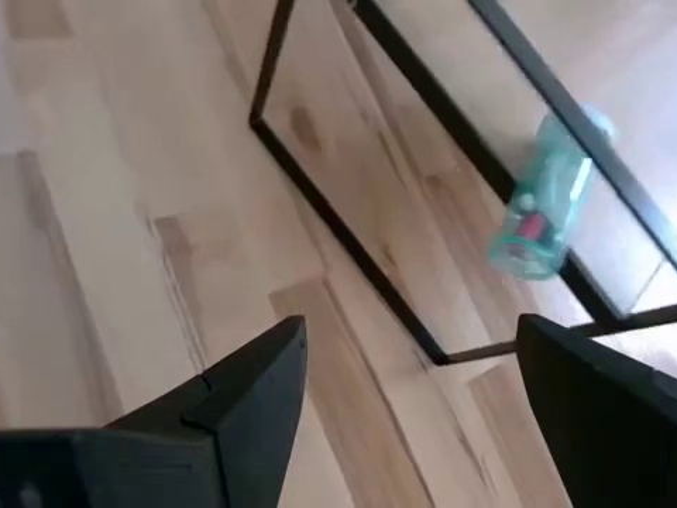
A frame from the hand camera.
Query: I need the actual distance from the surface at (672, 28) to the surface at (419, 47), not the on-screen one. Use a full sentence.
Result: The 3D distance between the surface at (672, 28) and the surface at (419, 47) comes to 18.1 cm.
Query: What depth does the camera see the surface at (412, 415) at? Use a full sentence.
Result: The depth of the surface at (412, 415) is 27.7 cm.
Query: What's the camera depth reading for the surface at (253, 456)? Use a full sentence.
Result: The surface at (253, 456) appears at a camera distance of 7.2 cm.
Query: please estimate depth for the surface at (330, 203)
Use a full sentence.
Result: From the viewpoint of this photo, the surface at (330, 203) is 30.6 cm away.
